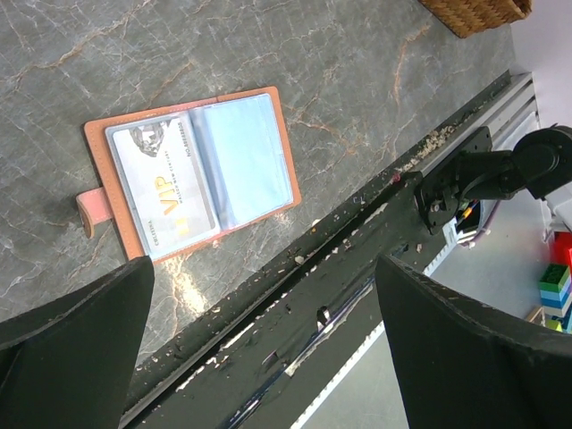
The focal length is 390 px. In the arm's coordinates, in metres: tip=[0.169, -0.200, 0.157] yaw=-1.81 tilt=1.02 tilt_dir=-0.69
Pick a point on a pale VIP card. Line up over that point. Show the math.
Pale VIP card: pixel (155, 145)
Spot straight below the gripper: (144, 241)
Offset right in the picture: about 0.007 m
Offset up in the picture: about 0.067 m
Picture right, in the arm's axes = (cos(yaw), sin(yaw)) = (cos(-1.81), sin(-1.81)) = (-0.237, -0.972)
Picture up, in the arm's axes = (-sin(yaw), cos(yaw)) = (0.972, -0.237)
Move = offset right * picture right + offset up * picture up = 0.007 * (-0.237, -0.972) + 0.067 * (0.972, -0.237) = (0.063, -0.023) m
Target = tip + move = (0.169, -0.200) + (0.063, -0.023) = (0.232, -0.223) m
Distance to move = sqrt(0.063^2 + (-0.023)^2) = 0.067 m
Lined up before moving (within 0.02 m)? 0.067 >= 0.02, so no
